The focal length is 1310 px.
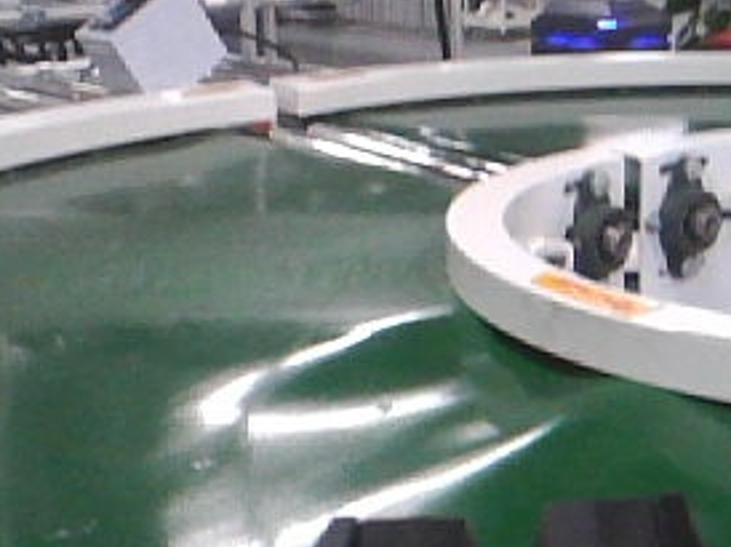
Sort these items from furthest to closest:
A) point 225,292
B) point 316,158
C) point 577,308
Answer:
1. point 316,158
2. point 225,292
3. point 577,308

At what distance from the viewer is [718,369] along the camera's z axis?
0.632 meters

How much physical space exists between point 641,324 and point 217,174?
61.7cm

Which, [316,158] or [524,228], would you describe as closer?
[524,228]

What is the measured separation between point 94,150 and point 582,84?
62.1cm

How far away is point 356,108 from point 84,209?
497mm

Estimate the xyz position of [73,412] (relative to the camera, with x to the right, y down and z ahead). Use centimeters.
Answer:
(-14.3, 6.9, 67.2)

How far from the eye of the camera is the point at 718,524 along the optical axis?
20.66 inches

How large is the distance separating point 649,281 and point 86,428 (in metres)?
0.582

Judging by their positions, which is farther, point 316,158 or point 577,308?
point 316,158

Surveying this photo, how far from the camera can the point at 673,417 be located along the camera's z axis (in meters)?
0.630

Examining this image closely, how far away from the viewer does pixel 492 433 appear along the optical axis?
0.623 m

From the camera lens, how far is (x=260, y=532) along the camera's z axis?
53.9 cm

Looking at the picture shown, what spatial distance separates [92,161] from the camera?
1.265m

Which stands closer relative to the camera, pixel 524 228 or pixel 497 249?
pixel 497 249

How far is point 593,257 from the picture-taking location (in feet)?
3.343

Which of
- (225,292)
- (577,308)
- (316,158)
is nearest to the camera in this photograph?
(577,308)

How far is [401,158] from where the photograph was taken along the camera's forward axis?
4.064 feet

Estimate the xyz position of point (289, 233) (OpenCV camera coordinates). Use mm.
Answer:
(-56, -29, 990)

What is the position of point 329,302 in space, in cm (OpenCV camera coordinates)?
(-2.2, 1.9, 82.1)

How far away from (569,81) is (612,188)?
0.602 meters

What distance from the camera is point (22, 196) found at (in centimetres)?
113.1

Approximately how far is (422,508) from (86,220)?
1.876 ft
